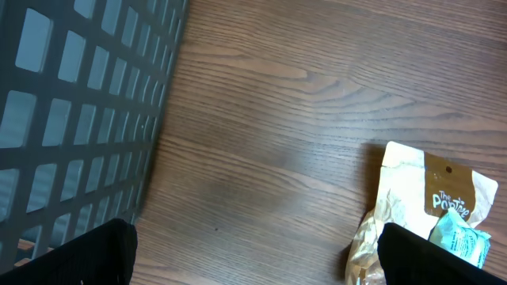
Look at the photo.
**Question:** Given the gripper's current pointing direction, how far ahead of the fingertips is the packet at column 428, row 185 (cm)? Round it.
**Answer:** Roughly 14 cm.

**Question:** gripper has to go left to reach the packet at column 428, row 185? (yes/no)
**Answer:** No.

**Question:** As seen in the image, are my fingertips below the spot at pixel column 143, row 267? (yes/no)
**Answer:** No.

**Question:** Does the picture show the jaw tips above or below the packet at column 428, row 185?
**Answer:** Below.

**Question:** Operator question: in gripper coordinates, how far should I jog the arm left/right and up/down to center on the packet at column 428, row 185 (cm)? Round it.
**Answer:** Right 18 cm and down 8 cm.

